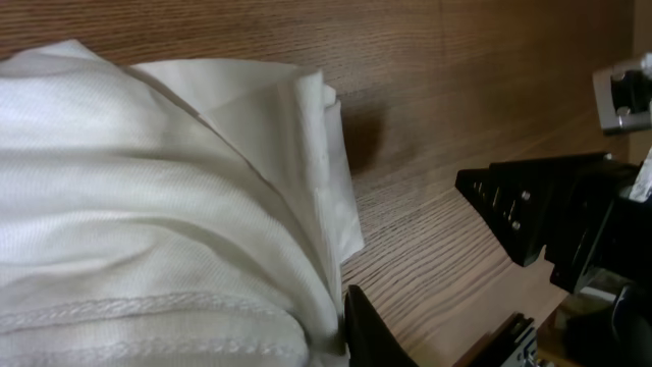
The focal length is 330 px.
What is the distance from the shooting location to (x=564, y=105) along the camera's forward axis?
0.446m

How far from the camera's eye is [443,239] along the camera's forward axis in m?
0.339

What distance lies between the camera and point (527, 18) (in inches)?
14.66

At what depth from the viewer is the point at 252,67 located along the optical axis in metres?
0.209

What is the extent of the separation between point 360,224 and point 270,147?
10.8cm

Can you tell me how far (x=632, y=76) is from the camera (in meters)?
0.171

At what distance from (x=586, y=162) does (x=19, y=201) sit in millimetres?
299

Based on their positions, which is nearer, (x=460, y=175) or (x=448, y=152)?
(x=460, y=175)

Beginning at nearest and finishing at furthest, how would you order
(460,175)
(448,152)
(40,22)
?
(40,22) < (460,175) < (448,152)

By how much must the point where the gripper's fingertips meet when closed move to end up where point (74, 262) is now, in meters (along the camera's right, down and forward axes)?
(-0.119, 0.004, 0.061)

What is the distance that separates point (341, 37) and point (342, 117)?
0.192 ft

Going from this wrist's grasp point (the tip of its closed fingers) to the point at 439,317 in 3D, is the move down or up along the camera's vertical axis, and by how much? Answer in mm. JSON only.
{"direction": "down", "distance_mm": 109}

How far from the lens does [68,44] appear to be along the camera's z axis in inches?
6.30

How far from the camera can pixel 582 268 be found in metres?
0.179

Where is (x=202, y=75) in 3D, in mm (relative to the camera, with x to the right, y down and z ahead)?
(-73, -64, 194)

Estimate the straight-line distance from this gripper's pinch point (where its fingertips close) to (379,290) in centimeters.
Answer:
21.7

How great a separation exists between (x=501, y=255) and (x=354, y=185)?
253 mm

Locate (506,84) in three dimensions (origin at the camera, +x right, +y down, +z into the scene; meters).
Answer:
(0.201, -0.112, 0.366)

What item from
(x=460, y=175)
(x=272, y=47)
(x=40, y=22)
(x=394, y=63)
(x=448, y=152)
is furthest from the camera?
(x=448, y=152)

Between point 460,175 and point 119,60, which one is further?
point 460,175

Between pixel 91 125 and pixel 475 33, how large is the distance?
334 millimetres

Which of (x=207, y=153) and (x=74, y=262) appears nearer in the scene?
(x=74, y=262)

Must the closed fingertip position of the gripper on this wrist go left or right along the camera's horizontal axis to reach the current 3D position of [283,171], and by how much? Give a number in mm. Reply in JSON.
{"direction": "left", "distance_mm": 26}

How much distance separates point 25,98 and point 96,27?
48mm

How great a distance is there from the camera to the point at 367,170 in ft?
0.896

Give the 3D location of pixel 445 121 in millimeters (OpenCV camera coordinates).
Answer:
(115, -60, 319)

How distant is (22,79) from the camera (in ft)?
0.489
